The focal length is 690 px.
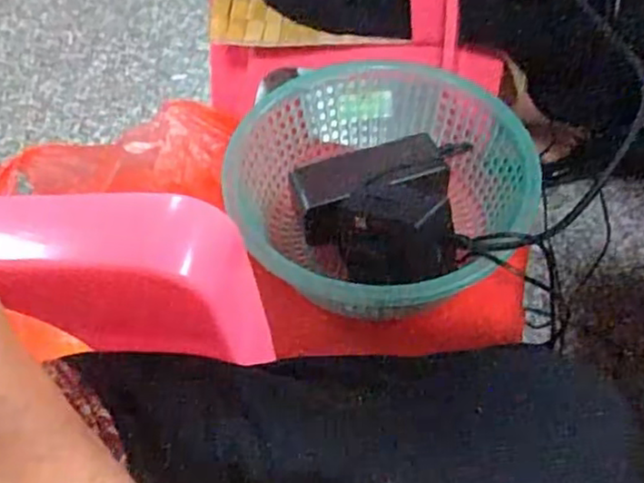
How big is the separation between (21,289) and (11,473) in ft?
0.402

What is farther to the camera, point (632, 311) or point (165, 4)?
point (165, 4)

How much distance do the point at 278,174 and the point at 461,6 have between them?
23.4 centimetres

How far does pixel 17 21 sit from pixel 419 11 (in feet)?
3.225

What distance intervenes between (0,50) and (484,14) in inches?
38.83

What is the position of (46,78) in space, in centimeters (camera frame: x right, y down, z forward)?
(-48.7, -28.8, 121.9)

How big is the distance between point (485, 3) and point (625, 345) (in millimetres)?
452

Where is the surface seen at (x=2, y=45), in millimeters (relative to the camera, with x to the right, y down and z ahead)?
(-595, -364, 1283)

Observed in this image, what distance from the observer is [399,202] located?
531mm

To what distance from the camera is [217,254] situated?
1.145 ft

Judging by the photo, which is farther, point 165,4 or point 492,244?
point 165,4

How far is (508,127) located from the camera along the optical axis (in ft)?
1.912

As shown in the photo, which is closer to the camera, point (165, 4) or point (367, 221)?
point (367, 221)

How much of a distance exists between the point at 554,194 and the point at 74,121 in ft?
2.516

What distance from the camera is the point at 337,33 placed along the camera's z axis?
688 millimetres

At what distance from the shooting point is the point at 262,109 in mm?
585

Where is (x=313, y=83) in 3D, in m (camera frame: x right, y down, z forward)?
(-0.007, -0.143, 0.620)

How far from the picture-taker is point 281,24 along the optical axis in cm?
70.2

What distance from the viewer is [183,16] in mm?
1298

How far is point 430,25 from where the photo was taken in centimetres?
65.8

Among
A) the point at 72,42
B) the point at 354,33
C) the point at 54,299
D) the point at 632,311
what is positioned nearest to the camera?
the point at 54,299

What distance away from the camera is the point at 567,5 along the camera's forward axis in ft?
1.994

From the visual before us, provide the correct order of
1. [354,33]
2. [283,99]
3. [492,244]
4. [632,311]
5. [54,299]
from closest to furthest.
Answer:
[54,299] → [492,244] → [283,99] → [354,33] → [632,311]
